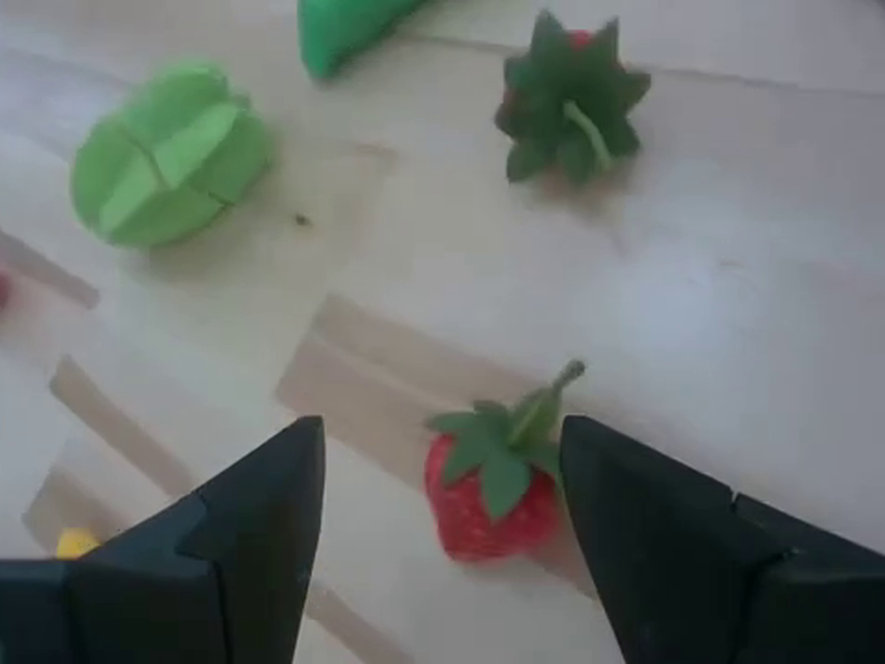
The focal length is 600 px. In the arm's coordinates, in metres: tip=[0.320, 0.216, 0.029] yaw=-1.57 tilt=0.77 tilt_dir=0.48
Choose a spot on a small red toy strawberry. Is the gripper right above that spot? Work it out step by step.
Small red toy strawberry: pixel (493, 491)
Spot straight below the gripper: (474, 448)
Gap right in the image ~ 0.005 m
Gap up in the image ~ -0.009 m
Image right, in the arm's axes = (cos(yaw), sin(yaw)) = (cos(-1.57), sin(-1.57)) = (0.001, -1.000)
Image up, in the arm's axes = (-sin(yaw), cos(yaw)) = (1.000, 0.001)
Move = gap right * image right + gap up * image up = 0.005 * (0.001, -1.000) + (-0.009) * (1.000, 0.001) = (-0.009, -0.005) m
Target = tip + move = (0.320, 0.216) + (-0.009, -0.005) = (0.311, 0.211) m
Length of the move = sqrt((-0.009)**2 + (-0.005)**2) = 0.010 m
Lined up (within 0.02 m)? 0.010 < 0.02, so yes
